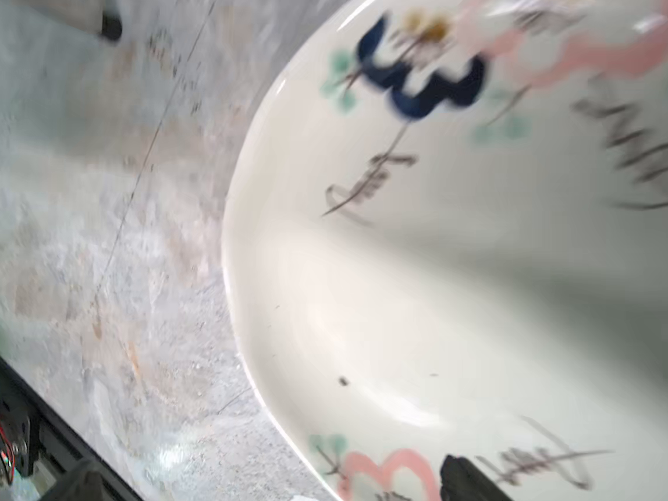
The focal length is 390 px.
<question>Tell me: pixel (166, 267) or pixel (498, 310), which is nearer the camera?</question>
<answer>pixel (498, 310)</answer>
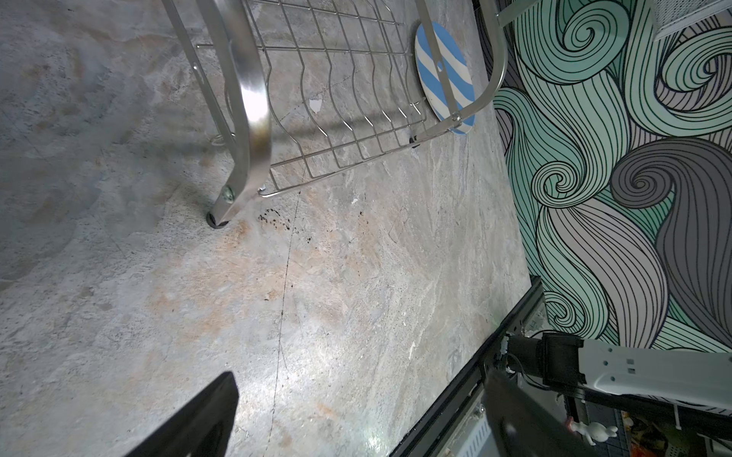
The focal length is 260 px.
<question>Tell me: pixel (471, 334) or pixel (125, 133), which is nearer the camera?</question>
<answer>pixel (125, 133)</answer>
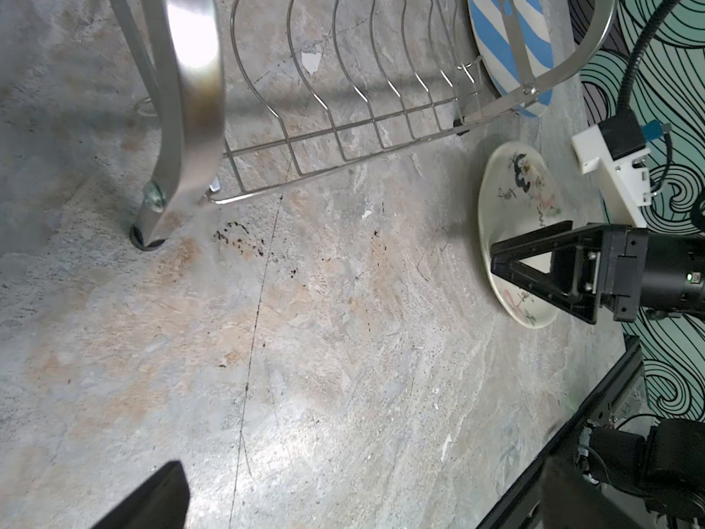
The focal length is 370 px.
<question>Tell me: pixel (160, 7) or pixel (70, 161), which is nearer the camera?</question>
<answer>pixel (160, 7)</answer>
